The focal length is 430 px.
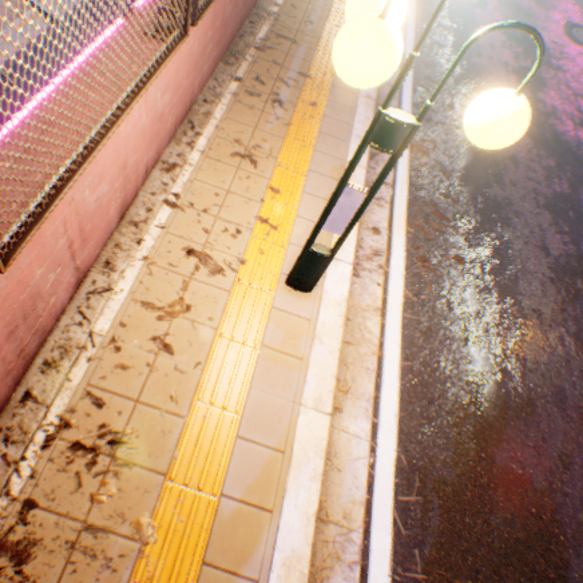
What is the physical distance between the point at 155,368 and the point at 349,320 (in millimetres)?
1714

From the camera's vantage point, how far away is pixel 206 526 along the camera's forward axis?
2480 millimetres

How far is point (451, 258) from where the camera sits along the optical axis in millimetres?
4614

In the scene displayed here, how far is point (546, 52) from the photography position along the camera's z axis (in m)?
8.57

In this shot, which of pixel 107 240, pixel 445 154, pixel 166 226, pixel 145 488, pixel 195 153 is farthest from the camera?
pixel 445 154

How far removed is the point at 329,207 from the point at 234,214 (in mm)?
1254

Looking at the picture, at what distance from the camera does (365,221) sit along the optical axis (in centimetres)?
450

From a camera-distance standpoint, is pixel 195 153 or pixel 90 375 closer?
pixel 90 375

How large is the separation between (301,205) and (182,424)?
2.29 m

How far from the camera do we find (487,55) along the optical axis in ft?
25.4

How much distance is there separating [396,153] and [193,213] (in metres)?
1.91

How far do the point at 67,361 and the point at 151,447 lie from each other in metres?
0.77

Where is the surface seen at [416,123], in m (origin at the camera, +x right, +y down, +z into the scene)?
(0.62, -0.86, 2.20)

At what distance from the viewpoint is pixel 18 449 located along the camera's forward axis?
7.68 feet

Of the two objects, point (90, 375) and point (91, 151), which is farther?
point (90, 375)

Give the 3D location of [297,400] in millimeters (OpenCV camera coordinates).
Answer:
(22, 744, 3052)

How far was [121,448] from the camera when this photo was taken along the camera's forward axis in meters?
2.53

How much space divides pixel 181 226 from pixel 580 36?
421 inches

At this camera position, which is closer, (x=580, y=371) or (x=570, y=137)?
(x=580, y=371)

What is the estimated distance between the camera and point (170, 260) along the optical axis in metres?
3.30

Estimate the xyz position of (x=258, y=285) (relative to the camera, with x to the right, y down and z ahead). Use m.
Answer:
(-0.28, -0.06, 3.44)

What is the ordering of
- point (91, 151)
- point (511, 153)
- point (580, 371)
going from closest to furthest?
point (91, 151)
point (580, 371)
point (511, 153)

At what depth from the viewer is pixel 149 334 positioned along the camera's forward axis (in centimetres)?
294
